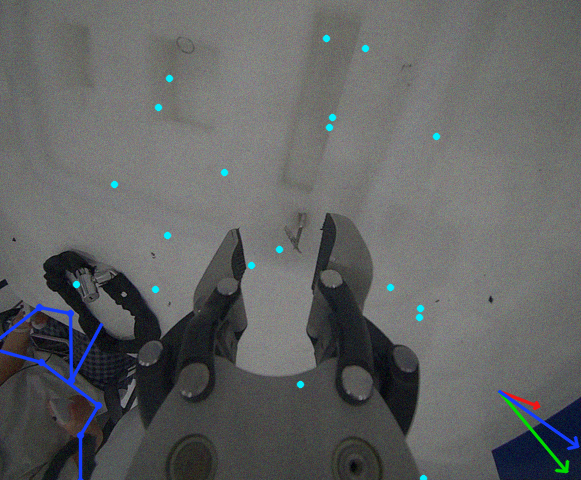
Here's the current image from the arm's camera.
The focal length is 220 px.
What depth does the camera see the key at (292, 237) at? About 154 mm
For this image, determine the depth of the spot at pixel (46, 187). About 252 mm
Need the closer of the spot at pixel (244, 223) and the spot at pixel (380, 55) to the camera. The spot at pixel (380, 55)
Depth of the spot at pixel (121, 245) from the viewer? About 265 mm
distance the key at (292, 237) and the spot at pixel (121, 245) About 237 mm
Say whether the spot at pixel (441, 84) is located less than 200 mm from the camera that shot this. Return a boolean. True
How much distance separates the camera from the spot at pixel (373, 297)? About 206 mm
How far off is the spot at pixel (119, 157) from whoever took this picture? About 164 mm
